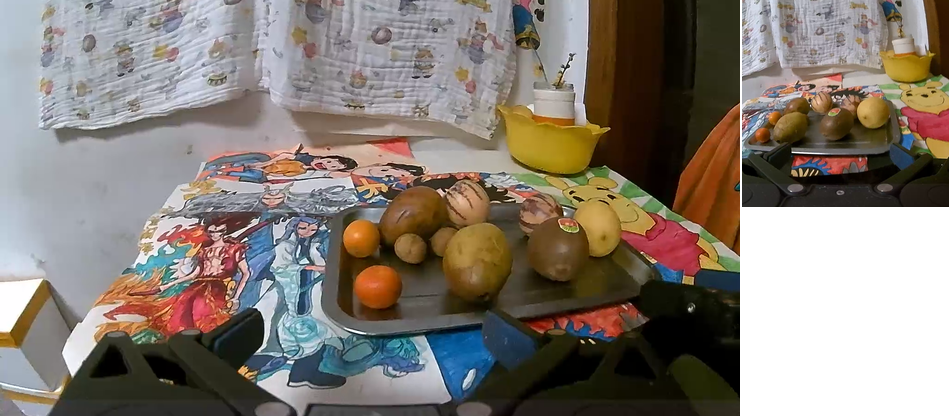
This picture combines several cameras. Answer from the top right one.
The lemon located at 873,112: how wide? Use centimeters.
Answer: Looks like 5.8 cm.
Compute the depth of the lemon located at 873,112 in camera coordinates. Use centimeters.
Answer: Around 24.8 cm.
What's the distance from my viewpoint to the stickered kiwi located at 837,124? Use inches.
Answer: Depth: 9.4 in.
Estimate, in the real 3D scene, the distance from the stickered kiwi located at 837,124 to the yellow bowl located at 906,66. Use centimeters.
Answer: Straight line: 33.4 cm.
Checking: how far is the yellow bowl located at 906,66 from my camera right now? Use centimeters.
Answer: Maybe 44.3 cm.
